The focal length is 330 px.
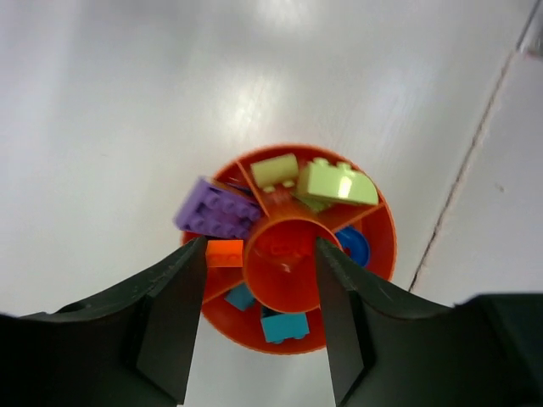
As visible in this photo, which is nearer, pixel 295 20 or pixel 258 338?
pixel 258 338

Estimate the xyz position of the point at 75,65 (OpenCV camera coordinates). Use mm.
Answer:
(-173, -120, 286)

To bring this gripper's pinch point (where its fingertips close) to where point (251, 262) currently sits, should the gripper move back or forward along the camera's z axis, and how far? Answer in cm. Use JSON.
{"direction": "forward", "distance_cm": 7.4}

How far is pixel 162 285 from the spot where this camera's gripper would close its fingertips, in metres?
0.06

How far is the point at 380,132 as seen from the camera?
0.31 m

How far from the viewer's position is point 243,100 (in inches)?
11.73

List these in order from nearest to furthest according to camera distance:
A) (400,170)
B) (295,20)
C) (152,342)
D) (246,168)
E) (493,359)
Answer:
(493,359), (152,342), (246,168), (295,20), (400,170)

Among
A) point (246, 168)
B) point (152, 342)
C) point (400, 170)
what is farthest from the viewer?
point (400, 170)

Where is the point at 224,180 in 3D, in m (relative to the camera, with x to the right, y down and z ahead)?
(-0.034, -0.016, 0.223)

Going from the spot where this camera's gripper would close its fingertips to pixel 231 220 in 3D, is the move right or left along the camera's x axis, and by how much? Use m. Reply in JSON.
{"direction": "left", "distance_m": 0.022}

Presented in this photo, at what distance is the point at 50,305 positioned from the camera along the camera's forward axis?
31.7 cm

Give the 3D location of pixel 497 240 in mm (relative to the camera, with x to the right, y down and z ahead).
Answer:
(221, 36, 326)

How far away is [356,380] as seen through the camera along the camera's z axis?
0.254 feet

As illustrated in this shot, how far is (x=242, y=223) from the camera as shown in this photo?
9.06 inches

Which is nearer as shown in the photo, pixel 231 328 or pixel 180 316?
pixel 180 316

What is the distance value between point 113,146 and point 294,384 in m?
0.29

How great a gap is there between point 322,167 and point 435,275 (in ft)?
0.65

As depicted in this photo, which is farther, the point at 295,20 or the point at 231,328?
the point at 295,20

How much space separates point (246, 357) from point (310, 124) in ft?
0.78

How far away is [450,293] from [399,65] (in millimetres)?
228

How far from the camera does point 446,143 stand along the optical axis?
312 mm

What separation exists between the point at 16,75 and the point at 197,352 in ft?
0.99

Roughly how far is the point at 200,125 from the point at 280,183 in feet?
0.33

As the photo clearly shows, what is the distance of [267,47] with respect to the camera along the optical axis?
0.959ft

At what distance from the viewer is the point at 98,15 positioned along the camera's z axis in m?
0.28

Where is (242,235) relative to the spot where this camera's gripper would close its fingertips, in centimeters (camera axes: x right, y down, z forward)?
(-1.6, 0.3, 8.3)

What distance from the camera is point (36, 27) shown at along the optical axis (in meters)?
0.28
